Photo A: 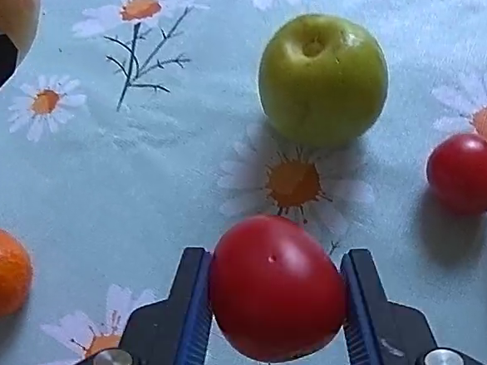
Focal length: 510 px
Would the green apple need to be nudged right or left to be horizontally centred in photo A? left
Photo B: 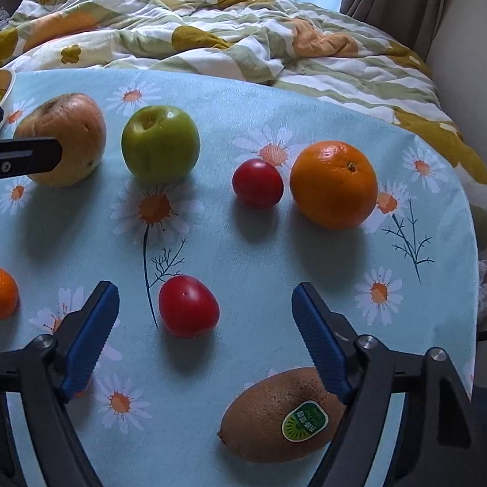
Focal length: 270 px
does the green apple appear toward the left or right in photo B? left
